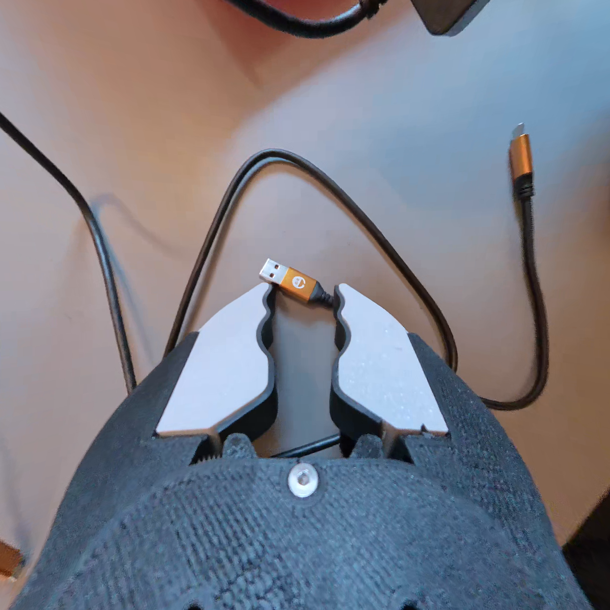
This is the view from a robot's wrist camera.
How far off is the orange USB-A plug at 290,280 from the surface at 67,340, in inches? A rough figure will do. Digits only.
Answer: 5
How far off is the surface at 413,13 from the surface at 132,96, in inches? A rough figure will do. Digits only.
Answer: 6
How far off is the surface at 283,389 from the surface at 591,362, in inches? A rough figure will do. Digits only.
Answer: 7
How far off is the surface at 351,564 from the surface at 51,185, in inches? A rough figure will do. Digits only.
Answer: 8
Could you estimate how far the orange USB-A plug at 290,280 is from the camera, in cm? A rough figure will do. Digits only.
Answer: 14
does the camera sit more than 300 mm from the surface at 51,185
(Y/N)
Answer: N.
